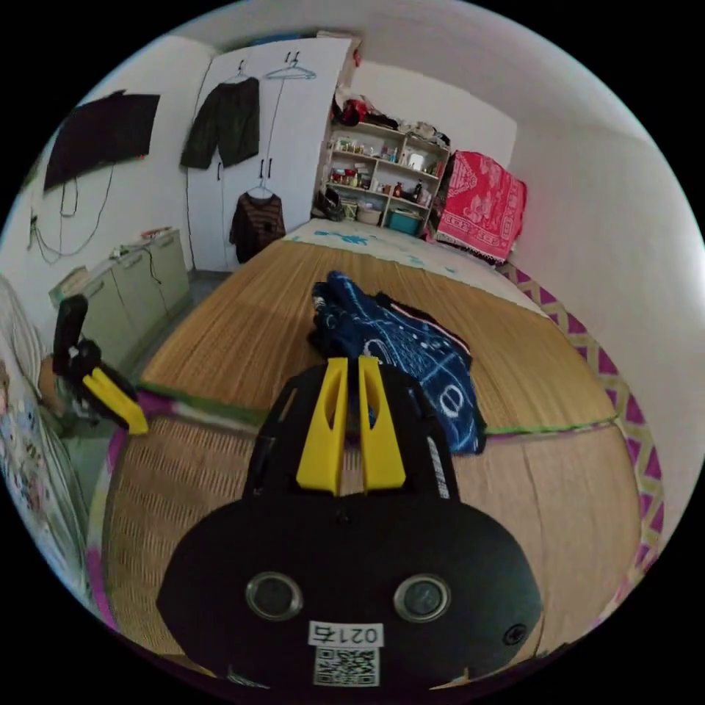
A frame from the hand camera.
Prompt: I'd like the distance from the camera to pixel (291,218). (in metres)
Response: It's about 1.595 metres away.

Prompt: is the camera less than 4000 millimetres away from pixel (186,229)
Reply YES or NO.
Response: YES

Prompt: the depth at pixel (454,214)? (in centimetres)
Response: 162.9 centimetres, roughly.

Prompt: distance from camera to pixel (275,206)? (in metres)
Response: Somewhere near 1.514 metres.

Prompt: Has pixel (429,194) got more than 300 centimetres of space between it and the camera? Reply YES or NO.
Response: NO

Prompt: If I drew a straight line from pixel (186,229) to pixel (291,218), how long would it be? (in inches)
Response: Straight line: 50.5 inches.

